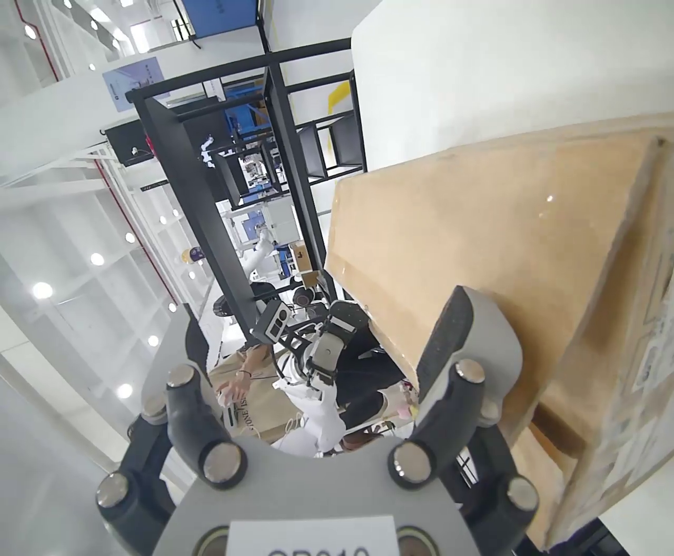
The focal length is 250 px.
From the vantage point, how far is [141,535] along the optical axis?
0.174 feet

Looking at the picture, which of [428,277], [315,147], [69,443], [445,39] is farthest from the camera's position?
[69,443]

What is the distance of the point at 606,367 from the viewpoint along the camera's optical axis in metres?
0.08

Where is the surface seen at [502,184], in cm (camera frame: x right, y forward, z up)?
(6.5, 9.3, 3.5)

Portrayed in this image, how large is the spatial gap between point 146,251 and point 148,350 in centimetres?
178.9

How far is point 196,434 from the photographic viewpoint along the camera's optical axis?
0.206 feet

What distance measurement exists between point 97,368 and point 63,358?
1.604 feet

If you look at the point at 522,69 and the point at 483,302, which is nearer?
the point at 483,302

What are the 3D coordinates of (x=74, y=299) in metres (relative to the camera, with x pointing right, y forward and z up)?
(-3.335, 3.150, -0.274)

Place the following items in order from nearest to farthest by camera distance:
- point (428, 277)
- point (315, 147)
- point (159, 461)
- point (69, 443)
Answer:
1. point (159, 461)
2. point (428, 277)
3. point (315, 147)
4. point (69, 443)

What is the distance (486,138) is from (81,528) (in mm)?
4444

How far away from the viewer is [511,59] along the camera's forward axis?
0.705 ft

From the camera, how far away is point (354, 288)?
257 millimetres

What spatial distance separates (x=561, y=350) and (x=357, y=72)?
62.5 cm

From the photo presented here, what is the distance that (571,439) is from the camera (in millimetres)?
89

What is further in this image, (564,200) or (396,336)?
(396,336)

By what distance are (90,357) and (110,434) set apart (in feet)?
3.41

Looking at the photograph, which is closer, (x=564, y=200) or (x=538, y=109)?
(x=564, y=200)

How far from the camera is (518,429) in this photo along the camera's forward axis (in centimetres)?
8.9

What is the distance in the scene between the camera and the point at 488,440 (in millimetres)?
72

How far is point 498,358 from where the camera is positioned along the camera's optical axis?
0.246 ft

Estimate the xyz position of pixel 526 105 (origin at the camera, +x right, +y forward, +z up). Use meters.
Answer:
(0.182, 0.219, 0.161)

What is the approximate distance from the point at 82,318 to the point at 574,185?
4.59 m
